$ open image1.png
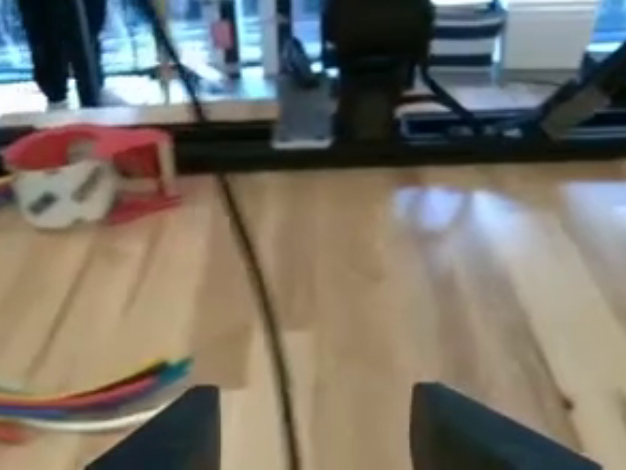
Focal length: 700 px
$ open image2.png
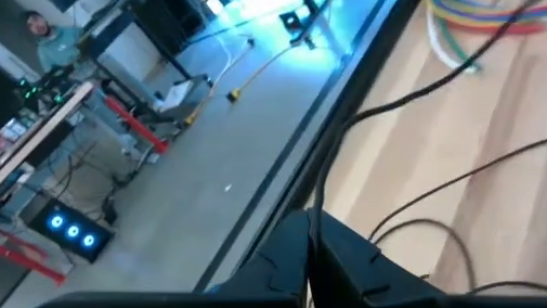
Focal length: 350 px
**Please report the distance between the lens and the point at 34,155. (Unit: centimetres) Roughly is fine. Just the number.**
248

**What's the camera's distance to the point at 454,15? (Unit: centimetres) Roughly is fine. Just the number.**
40

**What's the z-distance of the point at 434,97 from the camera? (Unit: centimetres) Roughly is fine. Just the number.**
35

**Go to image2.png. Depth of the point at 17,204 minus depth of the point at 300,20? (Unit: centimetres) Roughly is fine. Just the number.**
-55

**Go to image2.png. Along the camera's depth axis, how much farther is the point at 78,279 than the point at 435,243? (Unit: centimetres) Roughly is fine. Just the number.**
206

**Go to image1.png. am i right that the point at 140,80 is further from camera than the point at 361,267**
Yes

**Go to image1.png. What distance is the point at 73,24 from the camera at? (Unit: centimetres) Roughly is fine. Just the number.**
218

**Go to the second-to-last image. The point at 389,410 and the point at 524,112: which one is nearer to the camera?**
point at 389,410

